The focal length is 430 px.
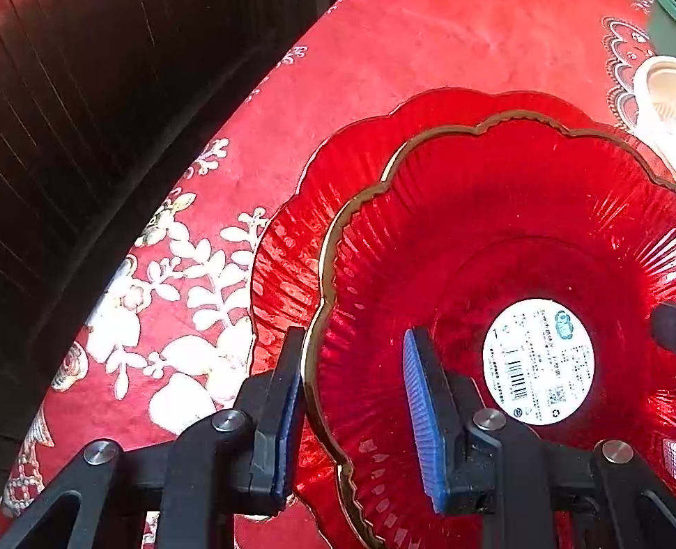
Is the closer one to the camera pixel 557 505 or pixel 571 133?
pixel 557 505

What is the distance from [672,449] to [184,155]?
1.862ft

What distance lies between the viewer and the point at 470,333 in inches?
5.34

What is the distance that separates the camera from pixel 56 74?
28.7 centimetres

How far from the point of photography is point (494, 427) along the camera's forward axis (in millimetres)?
77

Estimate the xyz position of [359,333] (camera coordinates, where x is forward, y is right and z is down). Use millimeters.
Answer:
(123, 6, 17)

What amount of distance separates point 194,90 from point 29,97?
24.3cm

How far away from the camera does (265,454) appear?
7.5 cm

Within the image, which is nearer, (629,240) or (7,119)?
(629,240)

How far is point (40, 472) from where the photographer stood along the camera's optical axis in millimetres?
137

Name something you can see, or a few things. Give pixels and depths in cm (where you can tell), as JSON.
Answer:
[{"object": "red glass plate", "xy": [507, 270]}, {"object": "round white label", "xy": [539, 364], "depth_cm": 13.1}, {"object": "red tabletop", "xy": [451, 12], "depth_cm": 27.1}]

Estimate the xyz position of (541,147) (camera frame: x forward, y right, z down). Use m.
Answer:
(0.138, 0.073, -0.045)

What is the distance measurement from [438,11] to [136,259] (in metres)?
0.27

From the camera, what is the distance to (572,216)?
0.480 feet

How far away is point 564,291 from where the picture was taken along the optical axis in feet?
0.47

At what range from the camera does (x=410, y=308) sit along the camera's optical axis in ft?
0.44

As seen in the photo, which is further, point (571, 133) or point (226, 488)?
point (571, 133)

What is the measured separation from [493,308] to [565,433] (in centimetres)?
5.1
